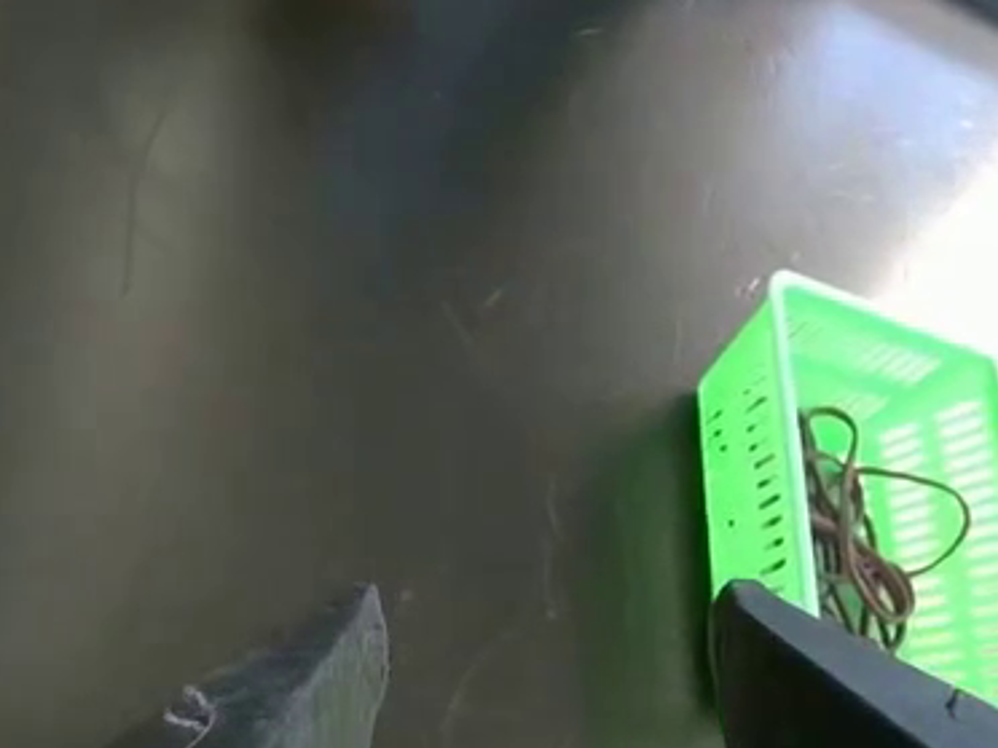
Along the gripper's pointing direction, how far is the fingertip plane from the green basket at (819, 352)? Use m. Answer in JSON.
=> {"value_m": 0.218}
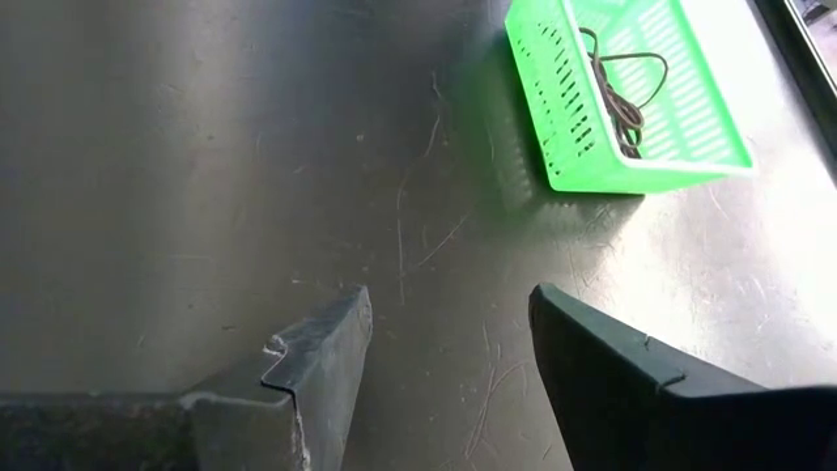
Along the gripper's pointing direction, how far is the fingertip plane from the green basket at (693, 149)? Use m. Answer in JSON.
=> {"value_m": 0.166}
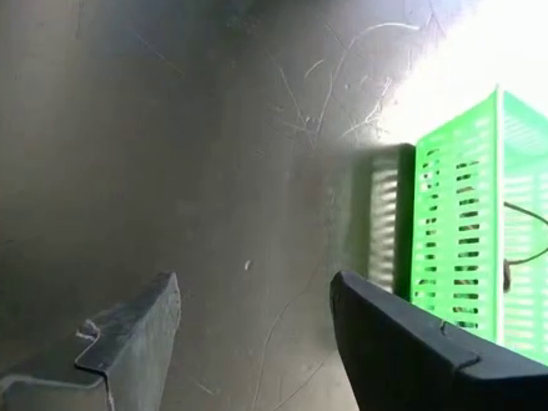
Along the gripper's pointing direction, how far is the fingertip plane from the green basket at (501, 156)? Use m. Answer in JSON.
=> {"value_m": 0.098}
